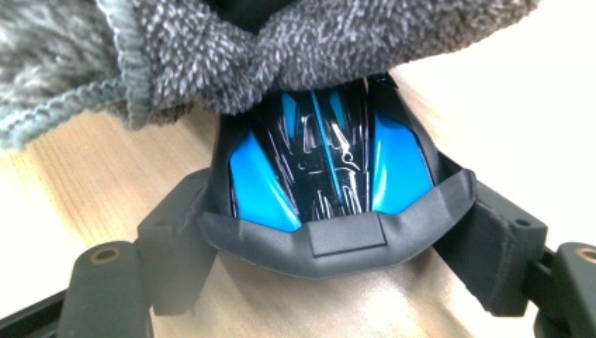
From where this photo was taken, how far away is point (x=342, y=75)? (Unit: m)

0.078

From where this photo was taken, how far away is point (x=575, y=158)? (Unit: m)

0.119

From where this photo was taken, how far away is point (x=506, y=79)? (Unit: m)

0.140

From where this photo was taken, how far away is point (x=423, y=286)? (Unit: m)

0.095

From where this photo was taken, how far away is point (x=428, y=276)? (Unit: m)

0.097

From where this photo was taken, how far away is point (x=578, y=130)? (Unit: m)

0.125

